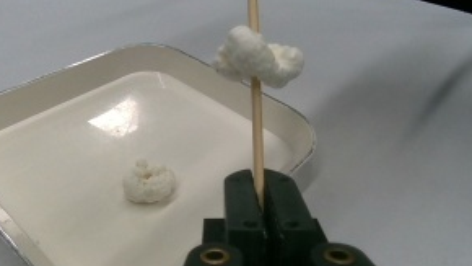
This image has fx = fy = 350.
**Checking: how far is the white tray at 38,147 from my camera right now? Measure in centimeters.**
19.0 cm, roughly.

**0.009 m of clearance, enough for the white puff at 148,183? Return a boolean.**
False

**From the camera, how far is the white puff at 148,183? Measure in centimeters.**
I'd say 16.3 cm.

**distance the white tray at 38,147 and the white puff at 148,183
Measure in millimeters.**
Looks like 74 mm.

